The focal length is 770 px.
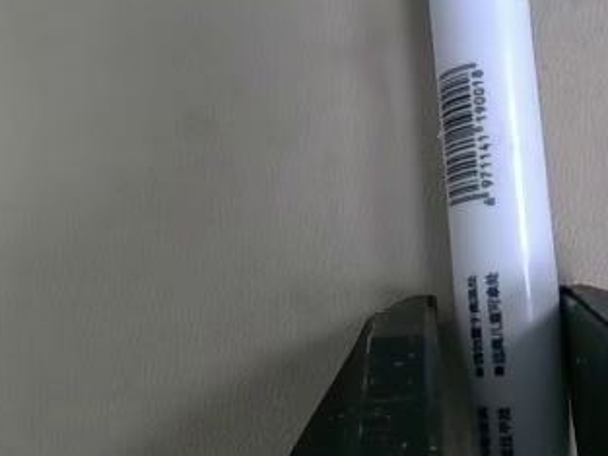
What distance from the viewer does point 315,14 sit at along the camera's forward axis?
120 millimetres

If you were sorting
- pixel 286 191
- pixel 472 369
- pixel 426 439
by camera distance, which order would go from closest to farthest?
pixel 426 439 → pixel 472 369 → pixel 286 191

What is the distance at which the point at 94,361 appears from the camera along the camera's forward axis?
0.116 m

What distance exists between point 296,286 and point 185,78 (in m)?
0.038

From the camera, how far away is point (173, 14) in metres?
0.127

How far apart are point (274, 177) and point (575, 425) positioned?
56 millimetres

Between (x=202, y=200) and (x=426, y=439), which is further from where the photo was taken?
(x=202, y=200)

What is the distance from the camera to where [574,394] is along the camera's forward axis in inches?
3.47

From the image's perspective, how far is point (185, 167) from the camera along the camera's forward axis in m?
0.119

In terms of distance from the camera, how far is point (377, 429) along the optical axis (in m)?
0.071

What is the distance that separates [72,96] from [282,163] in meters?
0.037

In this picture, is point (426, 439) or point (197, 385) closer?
point (426, 439)

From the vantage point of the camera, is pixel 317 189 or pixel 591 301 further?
pixel 317 189

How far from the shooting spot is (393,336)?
0.276 ft

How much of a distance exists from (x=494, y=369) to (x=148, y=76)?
7.1 cm

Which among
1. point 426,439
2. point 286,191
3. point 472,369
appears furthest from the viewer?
point 286,191

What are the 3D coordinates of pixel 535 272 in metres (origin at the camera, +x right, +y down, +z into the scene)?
(0.029, 0.006, 0.094)

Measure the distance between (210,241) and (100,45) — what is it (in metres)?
0.039

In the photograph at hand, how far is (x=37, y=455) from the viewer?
11.4cm

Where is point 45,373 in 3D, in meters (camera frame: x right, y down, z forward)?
(-0.037, 0.021, 0.117)

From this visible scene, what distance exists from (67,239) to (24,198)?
0.010m

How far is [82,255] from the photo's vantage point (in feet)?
0.394

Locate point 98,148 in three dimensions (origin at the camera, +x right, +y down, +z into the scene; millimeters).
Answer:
(-31, -12, 124)
